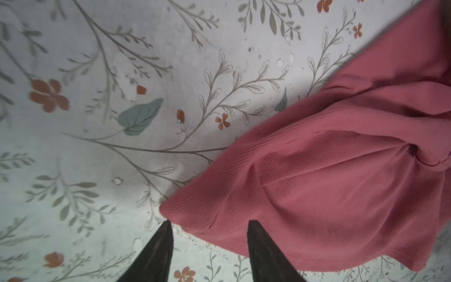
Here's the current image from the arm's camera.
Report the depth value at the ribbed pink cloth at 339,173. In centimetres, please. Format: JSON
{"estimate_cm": 15.2}
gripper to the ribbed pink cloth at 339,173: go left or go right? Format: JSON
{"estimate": "right"}
